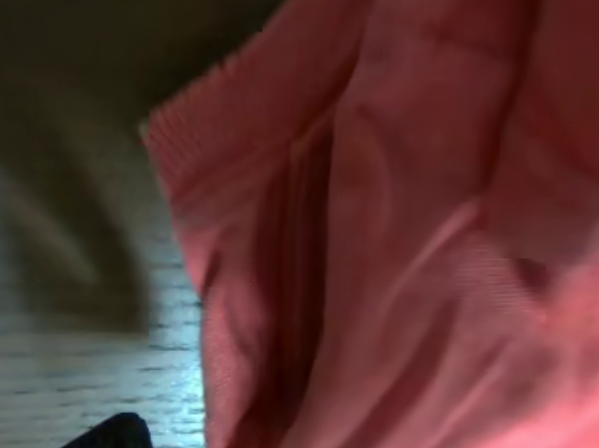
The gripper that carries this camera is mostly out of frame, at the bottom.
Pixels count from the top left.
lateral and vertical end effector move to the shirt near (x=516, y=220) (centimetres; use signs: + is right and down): (+2.6, -2.8)
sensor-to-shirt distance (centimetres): 10.6
